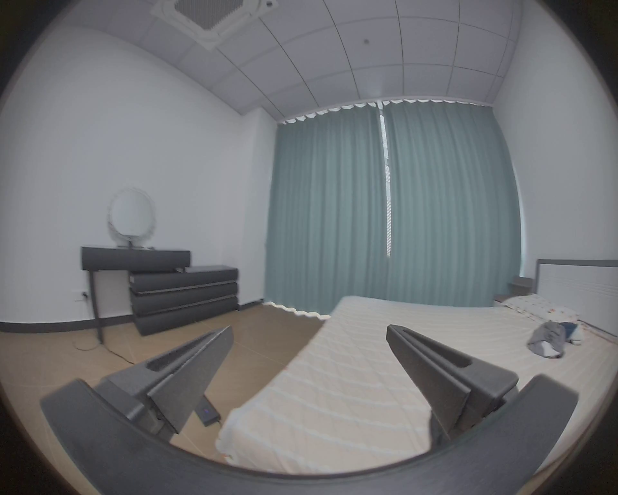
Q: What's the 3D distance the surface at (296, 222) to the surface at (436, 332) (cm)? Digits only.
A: 189.7
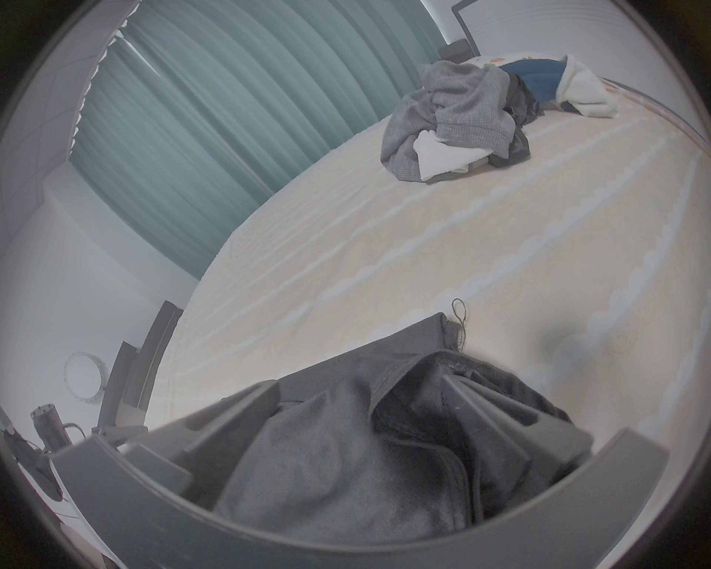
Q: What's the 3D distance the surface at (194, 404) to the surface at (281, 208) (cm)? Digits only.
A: 66.8
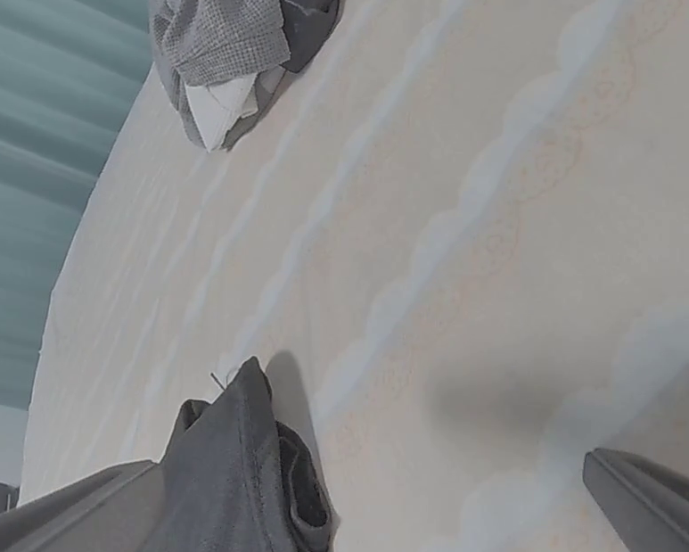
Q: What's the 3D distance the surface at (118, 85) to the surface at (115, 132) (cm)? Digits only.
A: 18.1
